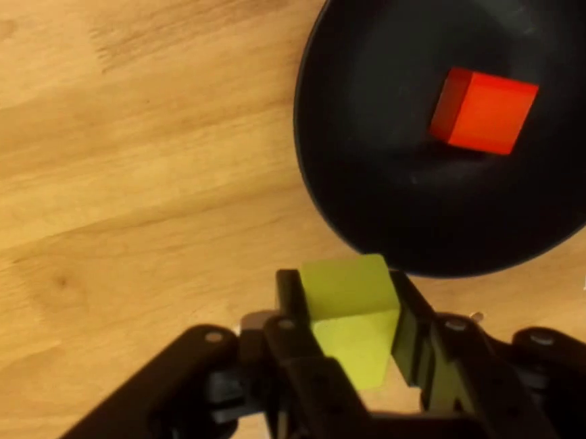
Prompt: Suppose the orange cube @ x=486, y=111 and the yellow cube @ x=353, y=321 were shifted, keeping their distances from the camera, so it looked straight through both. Which would be at the back, the yellow cube @ x=353, y=321 or the orange cube @ x=486, y=111? Return JSON.
Response: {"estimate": "the orange cube"}

Prompt: In the picture, is moving to the black bowl @ x=491, y=202 from the centre a move away from or towards the right edge? Return JSON.
Response: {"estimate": "towards"}

Prompt: To move the view from the yellow cube @ x=353, y=321 over to the orange cube @ x=486, y=111, should the frame pan right or left? Return JSON.
Response: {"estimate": "right"}

Prompt: With y growing downward, would a filter keeping objects whose y is greater than the y of the orange cube @ x=486, y=111 keep the yellow cube @ x=353, y=321? Return JSON.
Response: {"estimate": "yes"}

Prompt: If the photo were a map with north at the top, would the yellow cube @ x=353, y=321 be south of the orange cube @ x=486, y=111? Return JSON.
Response: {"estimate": "yes"}

Prompt: If the orange cube @ x=486, y=111 were moved halfway toward the yellow cube @ x=353, y=321, would it then be left of the yellow cube @ x=353, y=321 in the camera's view? Return JSON.
Response: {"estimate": "no"}

